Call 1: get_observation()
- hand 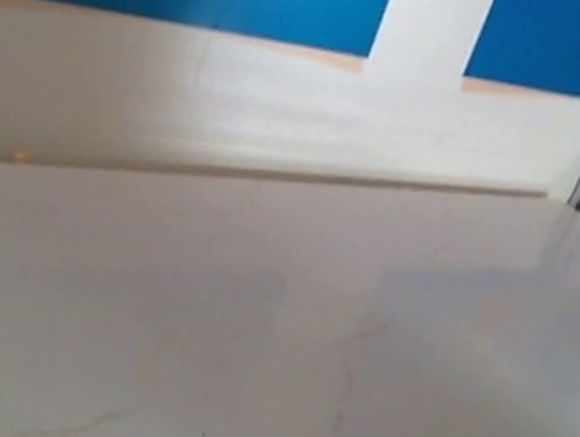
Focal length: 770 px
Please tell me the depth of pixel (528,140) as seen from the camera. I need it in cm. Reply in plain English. From the viewpoint of this photo, pixel (528,140) is 90.1 centimeters away.
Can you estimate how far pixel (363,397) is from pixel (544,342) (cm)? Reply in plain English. The straight-line distance between pixel (544,342) and pixel (363,397) is 20.5 centimeters.
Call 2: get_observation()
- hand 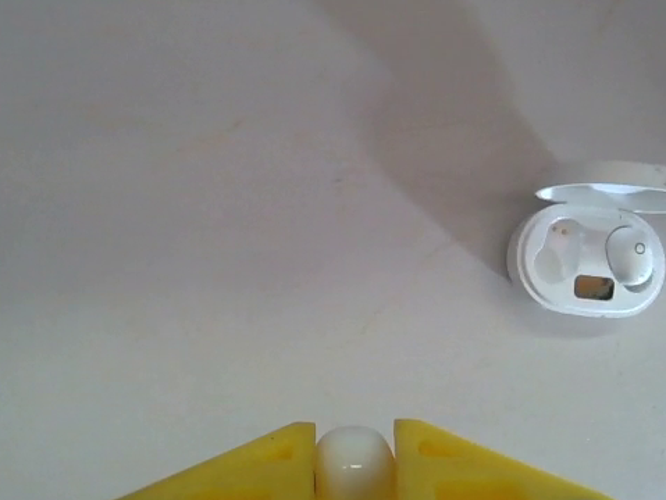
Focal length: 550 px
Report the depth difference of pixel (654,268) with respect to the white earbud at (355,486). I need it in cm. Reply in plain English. With the white earbud at (355,486) set to zero depth, pixel (654,268) sits at 11.7 centimeters.
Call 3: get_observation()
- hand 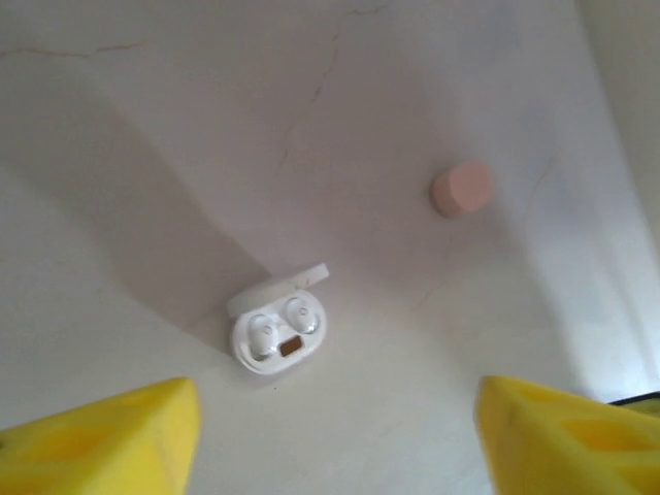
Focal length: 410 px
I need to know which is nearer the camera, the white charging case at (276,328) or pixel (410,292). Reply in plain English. Comparing the white charging case at (276,328) with pixel (410,292), the nearer to the camera is the white charging case at (276,328).
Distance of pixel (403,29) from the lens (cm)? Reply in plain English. Pixel (403,29) sits 37.5 centimeters from the camera.
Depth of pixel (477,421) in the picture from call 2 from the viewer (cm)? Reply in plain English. The depth of pixel (477,421) in the picture from call 2 is 20.6 centimeters.
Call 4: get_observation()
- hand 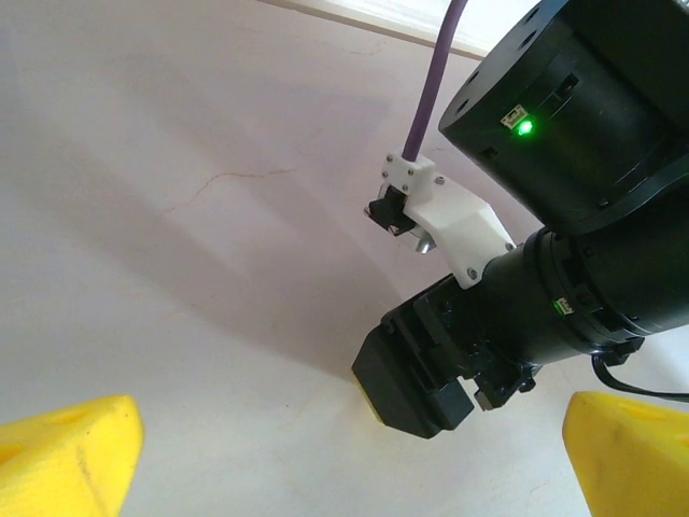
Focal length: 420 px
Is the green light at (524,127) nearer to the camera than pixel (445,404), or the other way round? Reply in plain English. Between pixel (445,404) and the green light at (524,127), the lens is nearest to the green light at (524,127).
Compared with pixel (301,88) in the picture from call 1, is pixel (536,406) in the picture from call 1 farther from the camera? No
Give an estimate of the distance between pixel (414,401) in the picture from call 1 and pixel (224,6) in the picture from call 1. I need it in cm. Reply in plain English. distance from pixel (414,401) in the picture from call 1 to pixel (224,6) in the picture from call 1 is roughly 36.5 centimeters
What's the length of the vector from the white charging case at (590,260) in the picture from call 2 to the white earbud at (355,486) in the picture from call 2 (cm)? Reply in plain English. The estimated distance from the white earbud at (355,486) in the picture from call 2 to the white charging case at (590,260) in the picture from call 2 is 14.9 centimeters.
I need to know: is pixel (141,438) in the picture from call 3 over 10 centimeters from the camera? No
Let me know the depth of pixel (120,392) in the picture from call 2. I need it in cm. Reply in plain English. Seen from the camera, pixel (120,392) in the picture from call 2 lies at a depth of 19.1 centimeters.
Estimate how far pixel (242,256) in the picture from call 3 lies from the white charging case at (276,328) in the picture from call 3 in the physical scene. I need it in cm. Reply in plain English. Measured point to point, the white charging case at (276,328) in the picture from call 3 and pixel (242,256) in the picture from call 3 are 5.0 centimeters apart.
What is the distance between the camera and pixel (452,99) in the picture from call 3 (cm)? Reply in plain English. Pixel (452,99) in the picture from call 3 is at a depth of 39.3 centimeters.
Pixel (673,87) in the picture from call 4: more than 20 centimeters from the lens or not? No
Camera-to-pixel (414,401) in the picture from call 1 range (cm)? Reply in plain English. Measured from the camera, pixel (414,401) in the picture from call 1 is 50.5 centimeters away.
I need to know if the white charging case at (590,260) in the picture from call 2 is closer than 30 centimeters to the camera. Yes
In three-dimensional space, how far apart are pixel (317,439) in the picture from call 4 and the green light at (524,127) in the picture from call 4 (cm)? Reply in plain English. Pixel (317,439) in the picture from call 4 and the green light at (524,127) in the picture from call 4 are 19.5 centimeters apart.
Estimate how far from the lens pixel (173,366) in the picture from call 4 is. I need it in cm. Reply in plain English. Pixel (173,366) in the picture from call 4 lies at roughly 23.1 centimeters from the camera.
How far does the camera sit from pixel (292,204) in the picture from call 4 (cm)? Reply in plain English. The distance between the lens and pixel (292,204) in the picture from call 4 is 33.5 centimeters.
